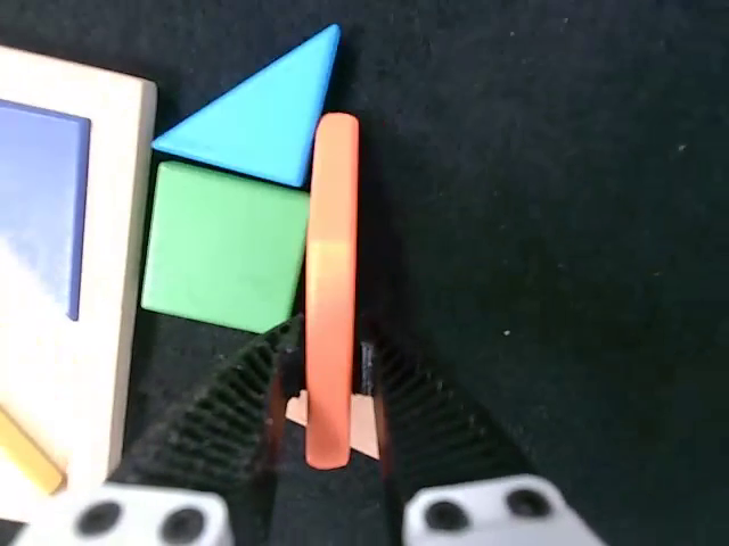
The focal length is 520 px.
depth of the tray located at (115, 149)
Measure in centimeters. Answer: 11.9 cm from the camera.
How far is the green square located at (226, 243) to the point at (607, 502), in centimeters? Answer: It's about 13.2 cm.
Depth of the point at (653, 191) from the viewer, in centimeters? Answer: 12.7 cm, roughly.
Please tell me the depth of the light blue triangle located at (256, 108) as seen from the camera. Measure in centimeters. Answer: 11.4 cm or so.
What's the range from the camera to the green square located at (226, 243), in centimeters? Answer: I'd estimate 12.5 cm.
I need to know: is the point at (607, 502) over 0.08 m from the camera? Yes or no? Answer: yes
